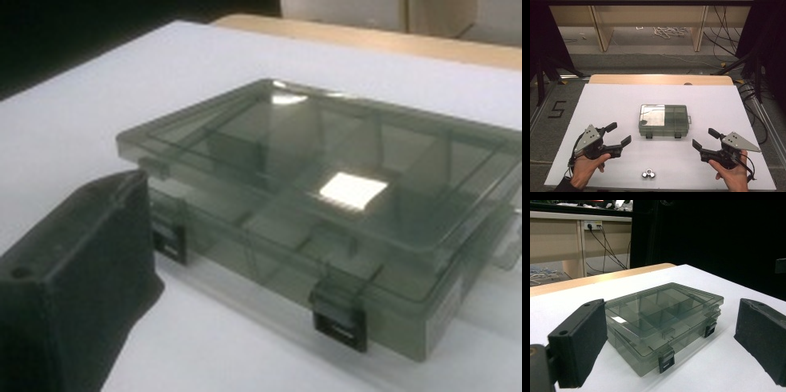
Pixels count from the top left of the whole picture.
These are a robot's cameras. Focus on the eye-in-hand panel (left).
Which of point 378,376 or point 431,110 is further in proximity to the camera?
point 431,110

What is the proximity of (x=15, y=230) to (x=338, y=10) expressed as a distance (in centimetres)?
244.0

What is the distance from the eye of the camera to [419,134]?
319 millimetres

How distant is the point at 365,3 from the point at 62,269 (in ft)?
9.01

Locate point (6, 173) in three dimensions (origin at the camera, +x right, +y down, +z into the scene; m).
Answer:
(-0.201, -0.018, 0.441)

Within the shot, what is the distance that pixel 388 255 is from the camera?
0.713ft

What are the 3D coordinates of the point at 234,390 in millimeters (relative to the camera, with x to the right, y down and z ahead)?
(-11, 85, 242)

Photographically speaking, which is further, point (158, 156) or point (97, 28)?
point (97, 28)

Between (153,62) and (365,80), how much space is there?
0.797 feet

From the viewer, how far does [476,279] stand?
0.845 ft

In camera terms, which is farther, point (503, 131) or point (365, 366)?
point (503, 131)

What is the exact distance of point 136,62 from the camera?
59.1cm

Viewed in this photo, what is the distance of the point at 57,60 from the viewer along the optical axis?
1022 millimetres

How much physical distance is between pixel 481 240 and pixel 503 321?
4.0 centimetres

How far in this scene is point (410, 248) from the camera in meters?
0.21

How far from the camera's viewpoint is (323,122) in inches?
14.41

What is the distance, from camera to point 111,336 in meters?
0.08
